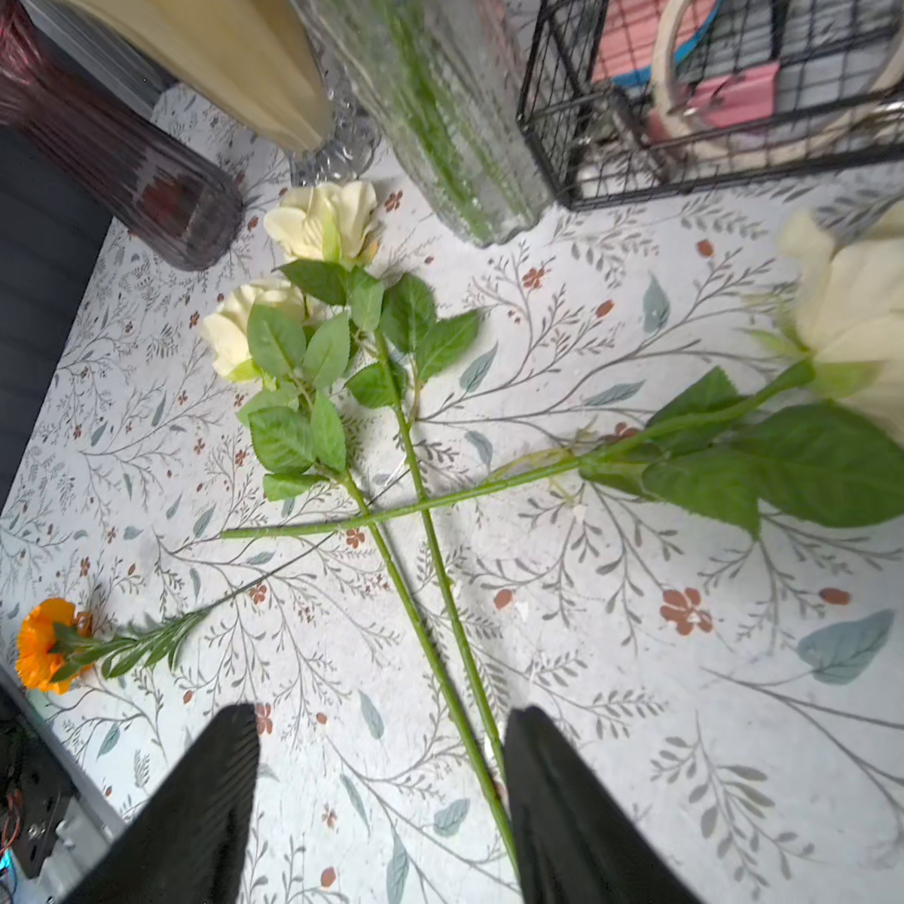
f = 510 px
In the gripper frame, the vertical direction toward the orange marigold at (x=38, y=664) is down.
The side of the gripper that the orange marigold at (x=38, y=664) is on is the left.
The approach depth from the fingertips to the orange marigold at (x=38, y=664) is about 22.4 cm.
